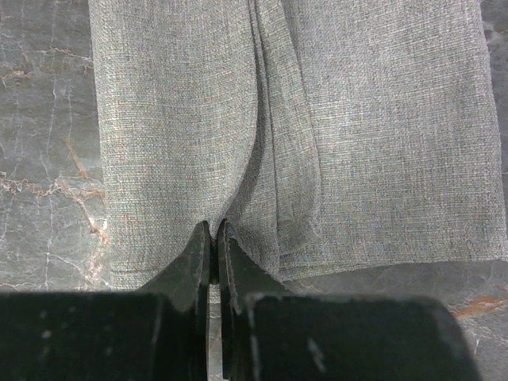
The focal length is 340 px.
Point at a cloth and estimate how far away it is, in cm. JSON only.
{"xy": [297, 117], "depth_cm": 15.2}
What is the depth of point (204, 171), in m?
0.155
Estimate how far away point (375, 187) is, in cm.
15.1
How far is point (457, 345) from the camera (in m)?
0.031
